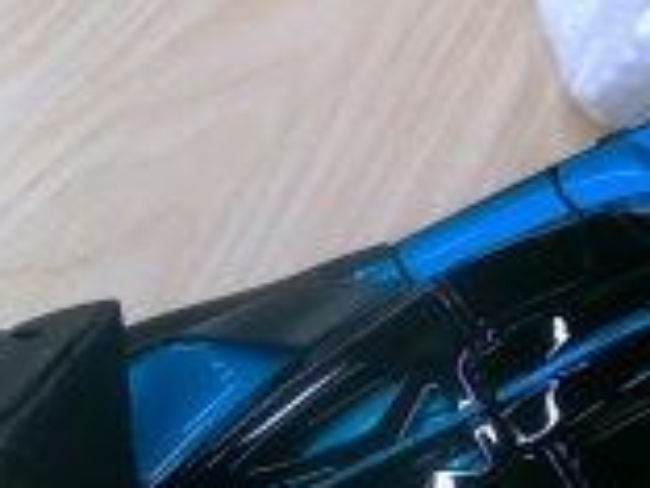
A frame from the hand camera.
So how far away from us is the spot at pixel x=531, y=14 in this picture?
(1) 0.18 m (2) 0.08 m
(1)
Which is the closer of the two, the spot at pixel x=35, y=156 or the blue toy car seen at x=560, y=440?
(1) the blue toy car seen at x=560, y=440 (2) the spot at pixel x=35, y=156
(1)
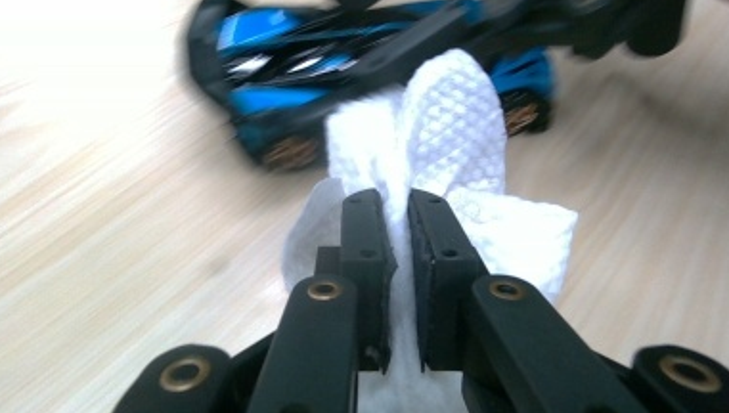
So how far away from us is the crumpled white wipe seen at x=454, y=113 in this picture?
(1) 0.23 m (2) 0.05 m (3) 0.48 m (4) 0.11 m
(4)
Which is the closer of the two, the spot at pixel x=462, y=67 or the spot at pixel x=301, y=316?
(1) the spot at pixel x=462, y=67 (2) the spot at pixel x=301, y=316
(2)
